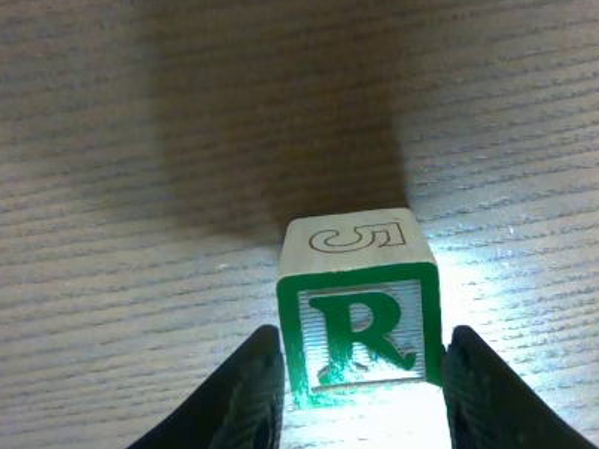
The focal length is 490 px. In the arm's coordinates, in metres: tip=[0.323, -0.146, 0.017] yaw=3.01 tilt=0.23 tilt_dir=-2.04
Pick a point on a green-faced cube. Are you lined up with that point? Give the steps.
Green-faced cube: at (358, 287)
Going straight down, the gripper lands at: (355, 353)
Error right in the picture ≈ 0.000 m
Error up in the picture ≈ 0.015 m
Picture right, in the arm's axes = (cos(yaw), sin(yaw)) = (cos(3.01), sin(3.01)) = (-0.991, 0.131)
Picture up, in the arm's axes = (-sin(yaw), cos(yaw)) = (-0.131, -0.991)
Move = error right * picture right + error up * picture up = 0.000 * (-0.991, 0.131) + 0.015 * (-0.131, -0.991) = (-0.002, -0.015) m
Target = tip + move = (0.323, -0.146) + (-0.002, -0.015) = (0.321, -0.161) m
Length of the move = sqrt((-0.002)^2 + (-0.015)^2) = 0.015 m
Lined up (within 0.02 m)? 0.015 < 0.02, so yes
